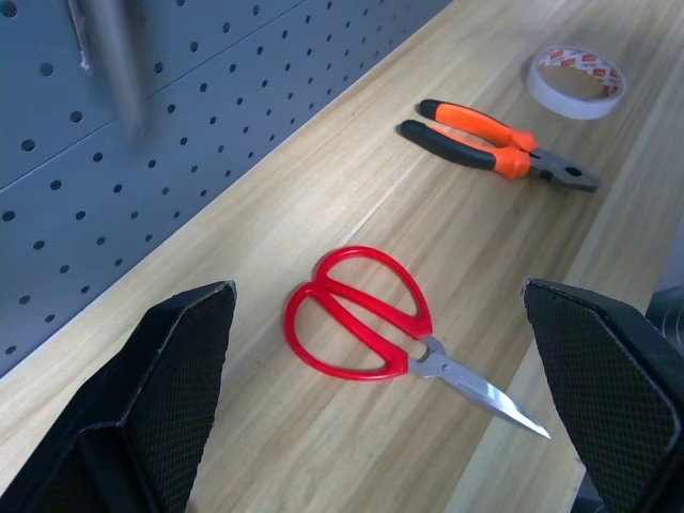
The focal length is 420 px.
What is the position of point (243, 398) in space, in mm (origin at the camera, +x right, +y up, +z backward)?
(-55, -79, -237)

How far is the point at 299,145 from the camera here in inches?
13.33

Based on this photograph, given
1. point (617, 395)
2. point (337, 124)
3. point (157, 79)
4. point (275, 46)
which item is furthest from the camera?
point (337, 124)

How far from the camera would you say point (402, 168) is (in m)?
0.332

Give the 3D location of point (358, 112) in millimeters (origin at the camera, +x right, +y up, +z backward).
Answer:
(15, 125, -362)

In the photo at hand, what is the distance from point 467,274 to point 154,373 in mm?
249

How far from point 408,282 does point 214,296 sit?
0.650 feet

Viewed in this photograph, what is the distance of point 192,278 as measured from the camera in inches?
10.77

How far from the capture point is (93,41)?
175 millimetres

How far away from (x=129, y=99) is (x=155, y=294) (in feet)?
0.390

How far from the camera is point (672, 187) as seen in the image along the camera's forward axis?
334 mm

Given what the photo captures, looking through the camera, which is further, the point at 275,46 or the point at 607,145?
the point at 607,145

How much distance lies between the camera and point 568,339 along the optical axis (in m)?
0.084

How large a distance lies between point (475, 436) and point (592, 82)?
35.7 cm

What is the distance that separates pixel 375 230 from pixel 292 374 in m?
0.116

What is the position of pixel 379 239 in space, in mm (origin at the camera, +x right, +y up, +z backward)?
(27, 13, -297)

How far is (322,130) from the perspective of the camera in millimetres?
349

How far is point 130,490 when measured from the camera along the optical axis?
0.200 feet

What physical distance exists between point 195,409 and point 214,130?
0.235 m

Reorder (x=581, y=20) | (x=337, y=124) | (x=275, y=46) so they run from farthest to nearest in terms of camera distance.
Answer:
(x=581, y=20) > (x=337, y=124) > (x=275, y=46)

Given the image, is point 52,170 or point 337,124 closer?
point 52,170

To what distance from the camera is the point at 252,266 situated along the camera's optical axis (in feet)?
0.919

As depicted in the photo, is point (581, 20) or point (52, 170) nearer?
point (52, 170)
